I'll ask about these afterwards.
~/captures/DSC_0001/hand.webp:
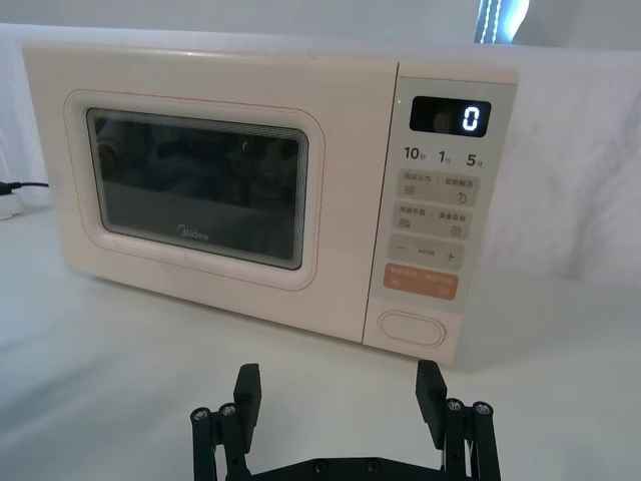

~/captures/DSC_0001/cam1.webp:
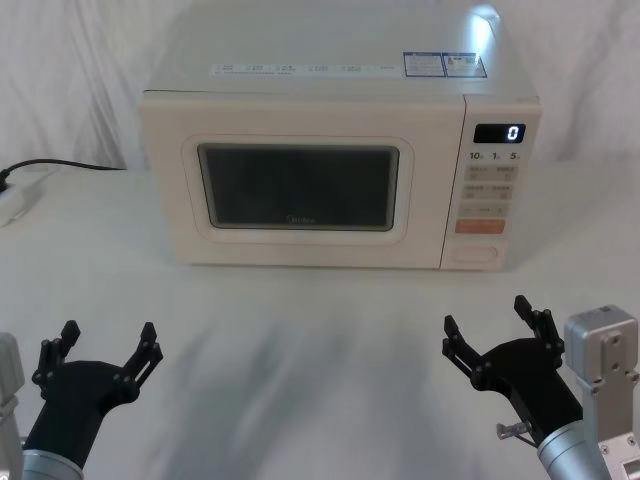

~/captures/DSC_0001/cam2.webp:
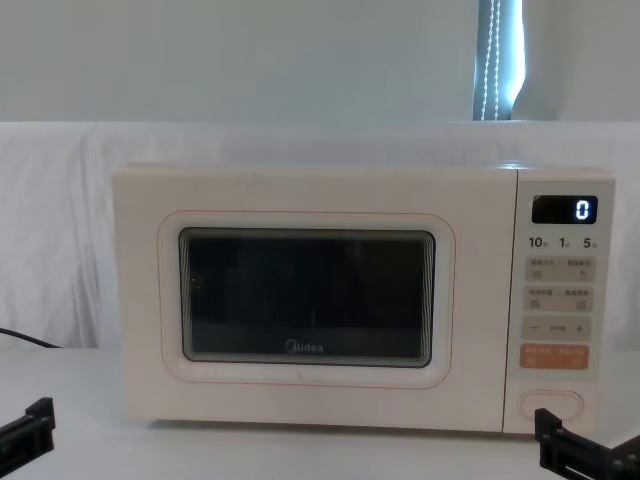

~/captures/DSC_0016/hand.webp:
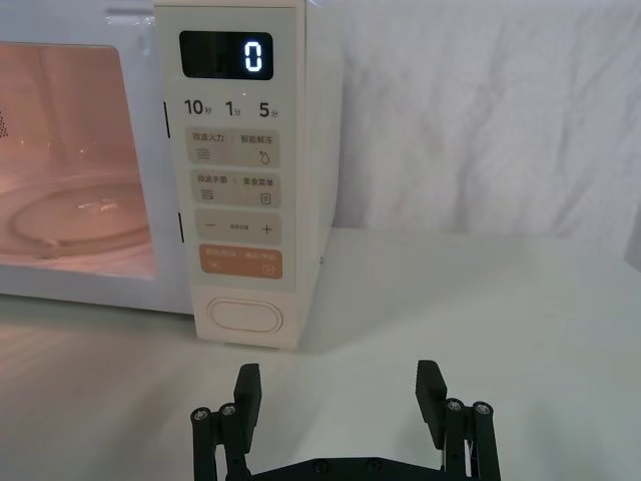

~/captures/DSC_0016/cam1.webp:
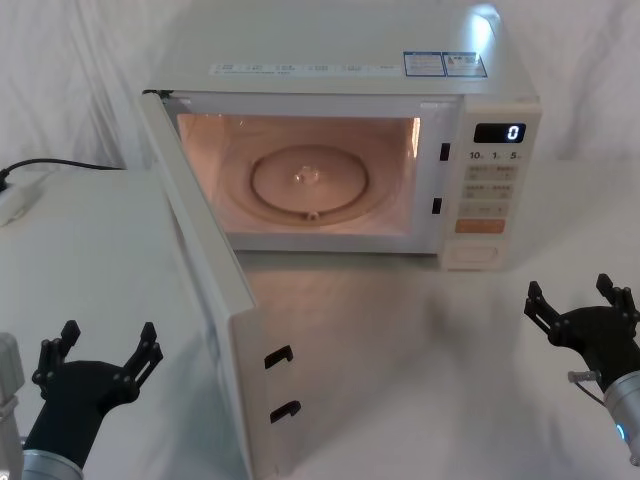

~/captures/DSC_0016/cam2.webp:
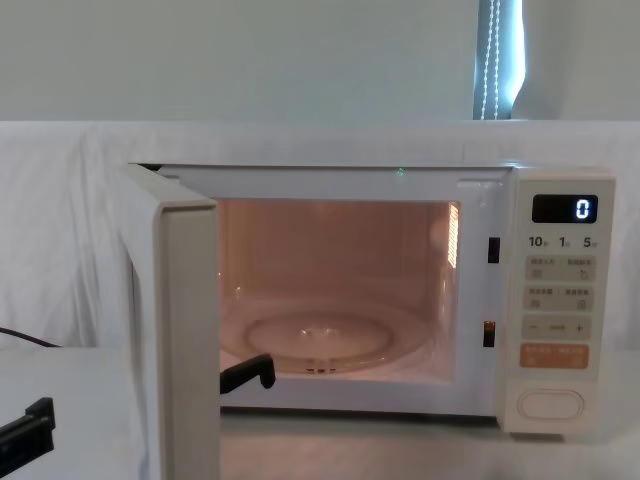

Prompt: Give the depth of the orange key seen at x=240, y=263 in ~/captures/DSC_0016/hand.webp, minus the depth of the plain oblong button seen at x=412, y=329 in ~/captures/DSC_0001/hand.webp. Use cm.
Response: -6.7

